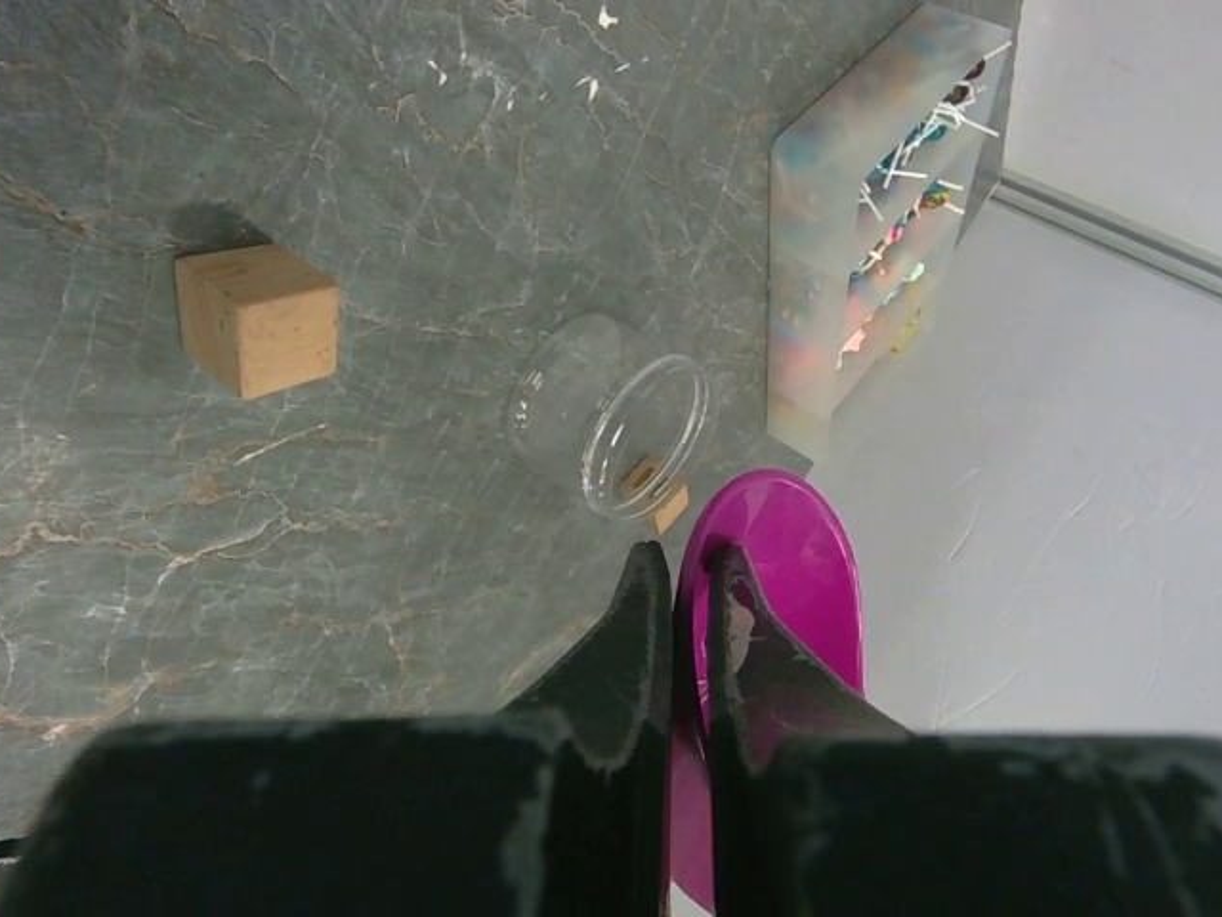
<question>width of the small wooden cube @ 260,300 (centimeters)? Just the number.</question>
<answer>4.3</answer>
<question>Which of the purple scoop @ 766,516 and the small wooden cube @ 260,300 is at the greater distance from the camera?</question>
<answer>small wooden cube</answer>
